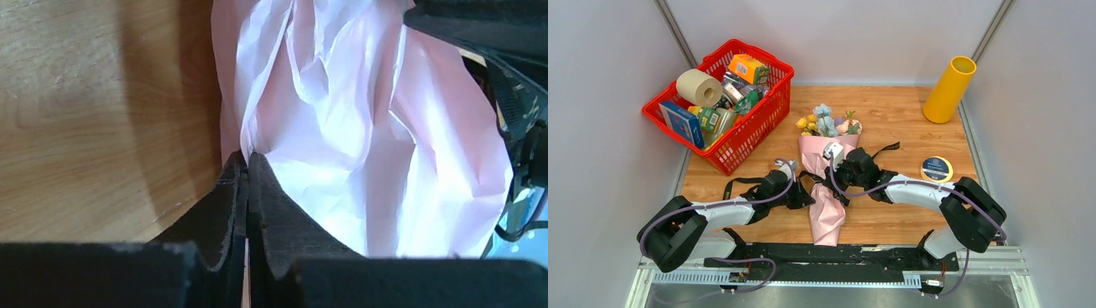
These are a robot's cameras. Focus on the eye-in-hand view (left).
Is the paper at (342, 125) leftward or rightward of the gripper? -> right
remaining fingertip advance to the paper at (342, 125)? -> roughly 0.7 cm
